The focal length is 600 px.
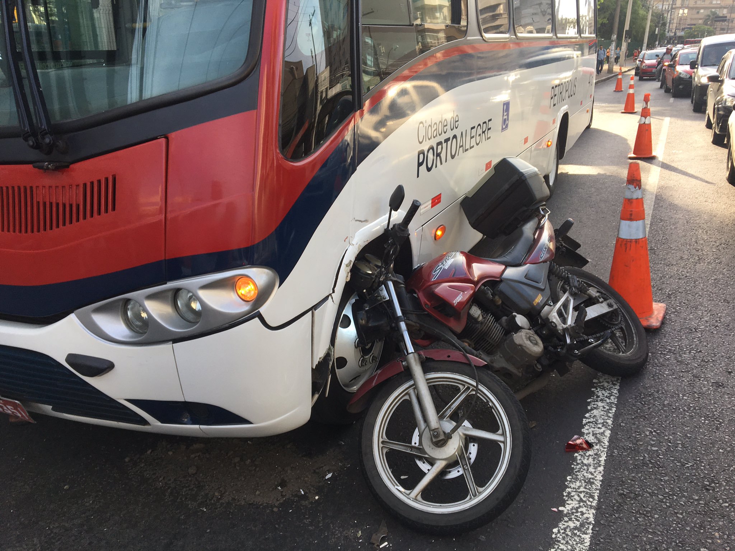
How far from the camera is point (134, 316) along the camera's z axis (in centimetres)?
235

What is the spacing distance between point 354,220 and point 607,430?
5.75ft

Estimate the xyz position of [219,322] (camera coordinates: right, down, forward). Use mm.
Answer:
(-544, 172, 2215)

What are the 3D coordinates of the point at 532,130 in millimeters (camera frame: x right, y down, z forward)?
(1696, -1489, 6199)

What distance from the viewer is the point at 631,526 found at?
8.33 ft

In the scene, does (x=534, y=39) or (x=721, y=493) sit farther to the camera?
(x=534, y=39)

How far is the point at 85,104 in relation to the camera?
235 centimetres

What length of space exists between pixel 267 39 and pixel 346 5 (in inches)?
26.7

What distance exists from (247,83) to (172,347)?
1.02 metres

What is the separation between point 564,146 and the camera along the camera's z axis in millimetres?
8500

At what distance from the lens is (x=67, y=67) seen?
243cm

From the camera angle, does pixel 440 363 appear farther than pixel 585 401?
No

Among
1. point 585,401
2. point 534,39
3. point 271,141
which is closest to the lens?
point 271,141

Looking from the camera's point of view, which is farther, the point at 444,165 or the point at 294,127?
the point at 444,165

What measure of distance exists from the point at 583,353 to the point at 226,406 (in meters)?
1.97

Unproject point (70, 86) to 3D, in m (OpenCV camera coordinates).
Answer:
(-1.18, -0.75, 2.40)

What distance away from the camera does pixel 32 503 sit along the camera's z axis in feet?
9.24

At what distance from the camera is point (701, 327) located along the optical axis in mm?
4141

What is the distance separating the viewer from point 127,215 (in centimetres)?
222

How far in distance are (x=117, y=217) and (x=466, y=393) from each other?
164 cm

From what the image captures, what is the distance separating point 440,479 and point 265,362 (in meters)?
1.05

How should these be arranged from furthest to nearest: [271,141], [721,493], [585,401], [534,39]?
[534,39], [585,401], [721,493], [271,141]

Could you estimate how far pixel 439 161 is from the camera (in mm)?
3826
